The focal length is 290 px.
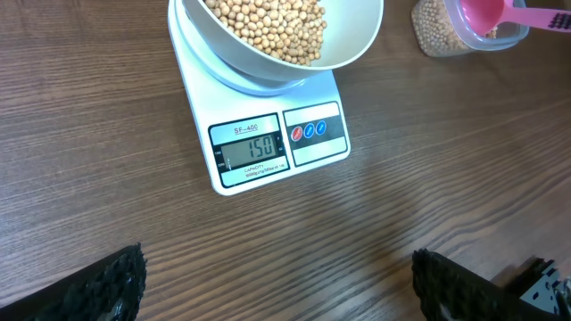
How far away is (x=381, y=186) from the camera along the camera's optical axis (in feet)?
1.121

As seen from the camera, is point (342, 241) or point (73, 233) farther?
point (342, 241)

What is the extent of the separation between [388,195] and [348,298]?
0.125 meters

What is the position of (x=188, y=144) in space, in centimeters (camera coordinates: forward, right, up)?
(25.6, -8.6, 1.5)

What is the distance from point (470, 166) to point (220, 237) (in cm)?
37.1

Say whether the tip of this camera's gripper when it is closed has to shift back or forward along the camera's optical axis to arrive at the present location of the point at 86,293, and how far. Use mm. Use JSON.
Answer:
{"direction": "back", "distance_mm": 26}

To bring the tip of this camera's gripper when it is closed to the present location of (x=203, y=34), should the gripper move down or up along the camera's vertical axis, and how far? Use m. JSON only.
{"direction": "up", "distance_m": 0.124}

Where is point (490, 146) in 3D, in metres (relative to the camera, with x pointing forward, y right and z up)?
(0.447, 0.317, 0.022)

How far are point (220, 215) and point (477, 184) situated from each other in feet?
1.234

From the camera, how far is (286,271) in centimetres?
27.7

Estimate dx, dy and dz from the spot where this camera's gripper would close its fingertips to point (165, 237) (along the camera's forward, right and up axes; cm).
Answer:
(14.1, -9.8, -2.9)

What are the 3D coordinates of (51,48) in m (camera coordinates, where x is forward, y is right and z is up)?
(0.222, -0.183, 0.087)

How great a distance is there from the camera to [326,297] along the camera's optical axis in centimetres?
29.1

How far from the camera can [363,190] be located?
0.330 metres

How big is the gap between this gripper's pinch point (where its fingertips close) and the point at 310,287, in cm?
21.2

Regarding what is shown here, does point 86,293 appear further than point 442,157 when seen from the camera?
No

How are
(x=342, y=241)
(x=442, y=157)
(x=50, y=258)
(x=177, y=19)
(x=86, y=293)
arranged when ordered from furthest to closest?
(x=442, y=157) > (x=342, y=241) > (x=177, y=19) > (x=50, y=258) > (x=86, y=293)

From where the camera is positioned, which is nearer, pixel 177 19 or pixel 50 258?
pixel 50 258

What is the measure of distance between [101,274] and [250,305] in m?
0.210

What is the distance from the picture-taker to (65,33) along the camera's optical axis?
8.96 inches

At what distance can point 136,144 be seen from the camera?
0.779 feet

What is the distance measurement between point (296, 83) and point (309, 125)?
1.70 inches

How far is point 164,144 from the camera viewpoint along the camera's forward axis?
247 mm

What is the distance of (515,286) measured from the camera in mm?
414

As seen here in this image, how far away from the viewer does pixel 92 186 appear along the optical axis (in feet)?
0.722

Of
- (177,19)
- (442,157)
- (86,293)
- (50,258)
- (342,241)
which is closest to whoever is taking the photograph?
(86,293)

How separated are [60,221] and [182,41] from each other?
16.8 centimetres
